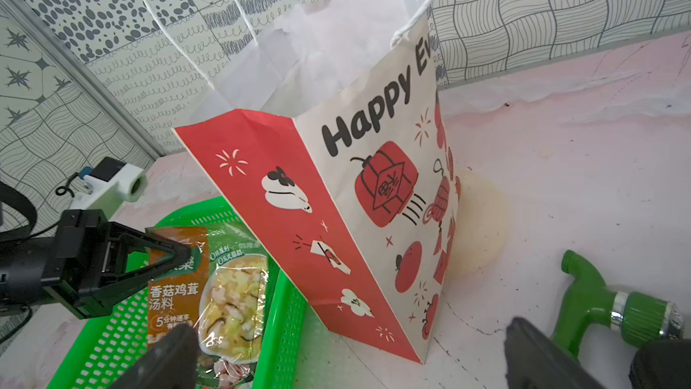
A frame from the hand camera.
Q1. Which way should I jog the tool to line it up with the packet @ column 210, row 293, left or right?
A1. left

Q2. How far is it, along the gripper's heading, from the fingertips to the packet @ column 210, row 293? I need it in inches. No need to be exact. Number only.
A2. 7

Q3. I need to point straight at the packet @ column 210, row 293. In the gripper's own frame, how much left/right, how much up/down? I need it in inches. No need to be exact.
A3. 6 to the left, 7 down

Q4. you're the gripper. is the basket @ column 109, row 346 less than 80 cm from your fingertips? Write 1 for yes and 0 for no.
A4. 1

